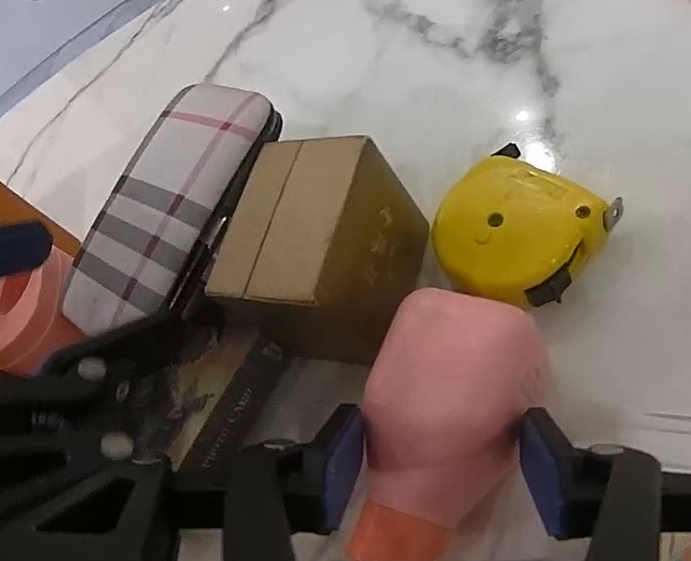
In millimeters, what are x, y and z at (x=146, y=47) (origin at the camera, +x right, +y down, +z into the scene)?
(-160, -178, 428)

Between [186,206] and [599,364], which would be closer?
[599,364]

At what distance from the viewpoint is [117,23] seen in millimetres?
1535

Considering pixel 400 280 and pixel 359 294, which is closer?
pixel 359 294

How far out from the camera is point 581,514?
8.8 cm

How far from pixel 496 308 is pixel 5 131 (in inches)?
21.63

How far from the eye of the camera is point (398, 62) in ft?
0.93

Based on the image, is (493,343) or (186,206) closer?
(493,343)

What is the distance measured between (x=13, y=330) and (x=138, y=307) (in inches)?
2.69

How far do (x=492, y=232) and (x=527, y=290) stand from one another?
23 mm

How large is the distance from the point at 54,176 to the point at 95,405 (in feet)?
1.10

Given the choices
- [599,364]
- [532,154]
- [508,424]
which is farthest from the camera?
[532,154]

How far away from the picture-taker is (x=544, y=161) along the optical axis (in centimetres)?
21.9

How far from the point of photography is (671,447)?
13.0 centimetres

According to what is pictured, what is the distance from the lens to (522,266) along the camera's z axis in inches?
7.22

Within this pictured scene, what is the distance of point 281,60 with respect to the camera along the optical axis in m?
0.33

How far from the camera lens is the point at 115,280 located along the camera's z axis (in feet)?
0.66

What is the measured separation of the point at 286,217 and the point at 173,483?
0.348 feet

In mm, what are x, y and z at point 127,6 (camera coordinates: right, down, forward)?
(-671, -794, 1569)

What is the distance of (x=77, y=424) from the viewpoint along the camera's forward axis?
4.78 inches

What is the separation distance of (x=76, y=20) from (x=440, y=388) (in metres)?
1.91

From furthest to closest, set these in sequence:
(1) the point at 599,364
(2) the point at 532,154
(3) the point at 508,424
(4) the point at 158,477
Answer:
(2) the point at 532,154
(1) the point at 599,364
(3) the point at 508,424
(4) the point at 158,477

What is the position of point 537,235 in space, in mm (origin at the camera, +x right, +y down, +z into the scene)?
(61, -14, 185)
